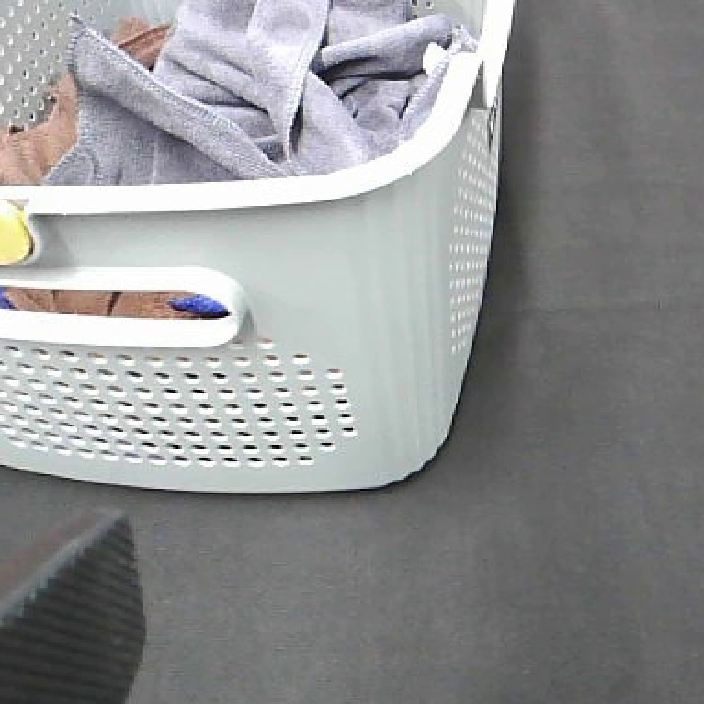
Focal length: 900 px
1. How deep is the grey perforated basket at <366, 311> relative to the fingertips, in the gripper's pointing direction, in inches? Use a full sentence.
Counting only the direction the gripper points, the grey perforated basket at <366, 311> is ahead of the jaw tips by 7.2 in.
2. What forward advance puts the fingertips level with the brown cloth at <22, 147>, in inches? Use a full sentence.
Counting only the direction the gripper points, the brown cloth at <22, 147> is ahead of the jaw tips by 14.0 in.
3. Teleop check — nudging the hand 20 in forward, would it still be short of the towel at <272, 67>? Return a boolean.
false
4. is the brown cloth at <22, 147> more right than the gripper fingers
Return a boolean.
false
